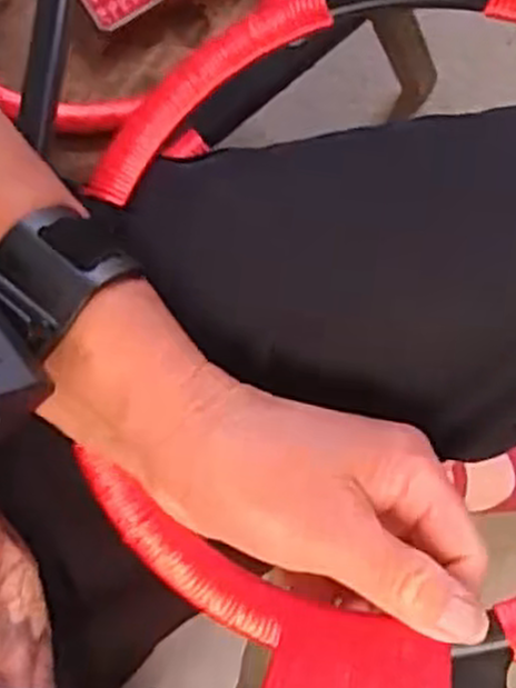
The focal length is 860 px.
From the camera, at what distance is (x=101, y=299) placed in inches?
11.55

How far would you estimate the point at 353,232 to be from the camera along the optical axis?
345 mm

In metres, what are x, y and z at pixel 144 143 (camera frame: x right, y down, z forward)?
(-0.045, -0.083, 0.366)

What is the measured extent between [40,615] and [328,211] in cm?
18.6

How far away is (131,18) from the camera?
1.893ft

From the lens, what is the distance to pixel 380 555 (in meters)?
0.271

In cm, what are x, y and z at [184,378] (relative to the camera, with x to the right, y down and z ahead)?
(-2.3, 1.1, 28.8)

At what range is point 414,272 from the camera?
33.8 cm

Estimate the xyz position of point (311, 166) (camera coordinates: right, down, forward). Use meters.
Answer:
(0.024, -0.074, 0.358)

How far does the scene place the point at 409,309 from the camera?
334 millimetres

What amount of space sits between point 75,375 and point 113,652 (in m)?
0.120

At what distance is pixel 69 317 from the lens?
11.44 inches

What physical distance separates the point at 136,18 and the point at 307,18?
24.7cm

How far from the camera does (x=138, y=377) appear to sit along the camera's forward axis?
28.3cm

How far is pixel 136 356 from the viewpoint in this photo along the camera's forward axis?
287 mm

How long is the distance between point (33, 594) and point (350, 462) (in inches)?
4.98
